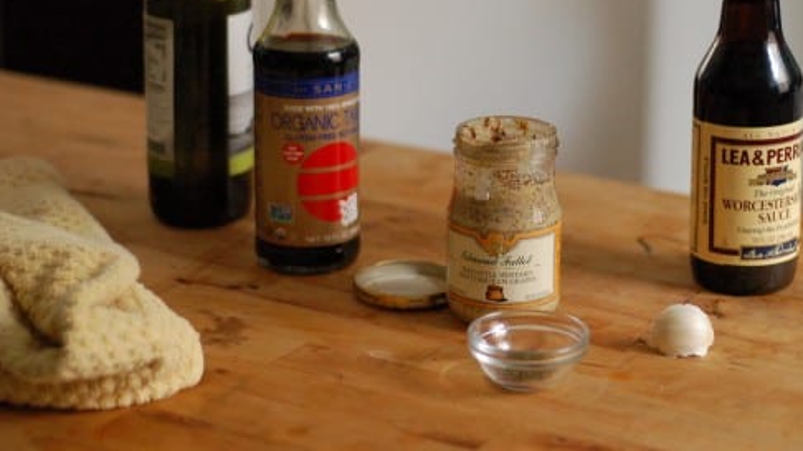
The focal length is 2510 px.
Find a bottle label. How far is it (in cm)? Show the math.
Location: (308, 161)
Edge pixels: (306, 246), (308, 80)
Span in the image = sqrt((308 - 306)^2 + (246 - 80)^2) = 166 px
Physical span ≈ 8.9 cm
Distance from the camera = focal length * physical span / span in the image = 2510 * 8.9 / 166 = 134.6 cm
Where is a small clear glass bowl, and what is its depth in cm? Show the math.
Location: (527, 347)
Edge pixels: (470, 347), (589, 342)
Span in the image = sqrt((589 - 470)^2 + (347 - 342)^2) = 119 px
Physical span ≈ 5.9 cm
Distance from the camera = focal length * physical span / span in the image = 2510 * 5.9 / 119 = 124.4 cm
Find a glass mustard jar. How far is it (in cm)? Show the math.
Location: (504, 217)
Edge pixels: (501, 308), (508, 116)
Span in the image = sqrt((508 - 501)^2 + (308 - 116)^2) = 192 px
Physical span ≈ 9.7 cm
Distance from the camera = focal length * physical span / span in the image = 2510 * 9.7 / 192 = 126.8 cm
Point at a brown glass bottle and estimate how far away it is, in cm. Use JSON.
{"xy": [747, 124], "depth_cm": 129.8}
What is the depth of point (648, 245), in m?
1.414
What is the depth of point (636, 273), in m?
1.368
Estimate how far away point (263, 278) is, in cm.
135.4
